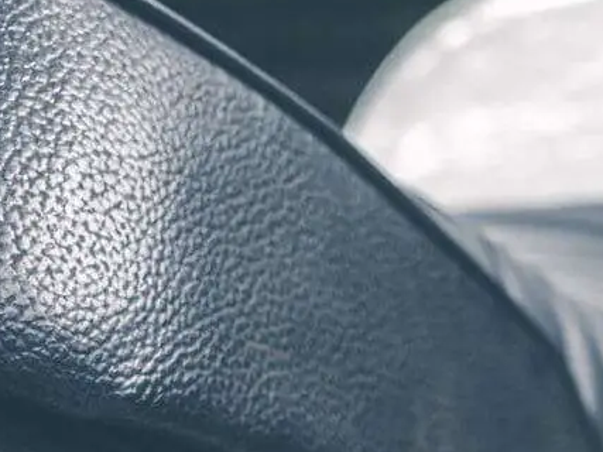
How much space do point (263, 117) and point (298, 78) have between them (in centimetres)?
392

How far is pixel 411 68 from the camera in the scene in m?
1.58

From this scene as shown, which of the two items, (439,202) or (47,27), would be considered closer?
(47,27)

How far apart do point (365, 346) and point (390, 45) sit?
12.3ft

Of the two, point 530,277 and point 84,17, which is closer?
point 84,17

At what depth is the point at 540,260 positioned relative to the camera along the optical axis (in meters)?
1.11

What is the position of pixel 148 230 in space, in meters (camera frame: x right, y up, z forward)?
(-0.06, 0.00, 0.67)

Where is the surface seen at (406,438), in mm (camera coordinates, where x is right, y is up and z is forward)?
(45, -91, 765)

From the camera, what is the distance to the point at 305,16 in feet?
15.3

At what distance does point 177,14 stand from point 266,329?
130 mm

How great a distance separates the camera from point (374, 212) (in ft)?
2.47

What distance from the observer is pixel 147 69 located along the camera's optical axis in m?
0.69

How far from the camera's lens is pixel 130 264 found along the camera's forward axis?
0.67m

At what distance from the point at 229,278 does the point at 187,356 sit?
4 cm

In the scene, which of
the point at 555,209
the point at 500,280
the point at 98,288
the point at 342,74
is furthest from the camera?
the point at 342,74

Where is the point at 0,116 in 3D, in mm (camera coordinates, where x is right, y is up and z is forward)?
(-108, 39, 648)

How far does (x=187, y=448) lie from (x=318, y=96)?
3891 millimetres

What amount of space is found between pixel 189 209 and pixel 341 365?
101 mm

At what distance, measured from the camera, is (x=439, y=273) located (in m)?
0.79

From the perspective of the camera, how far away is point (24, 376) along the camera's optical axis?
64cm

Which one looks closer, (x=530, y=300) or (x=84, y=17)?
(x=84, y=17)

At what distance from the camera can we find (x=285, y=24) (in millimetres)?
4681

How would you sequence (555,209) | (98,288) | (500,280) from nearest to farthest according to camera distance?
(98,288) → (500,280) → (555,209)
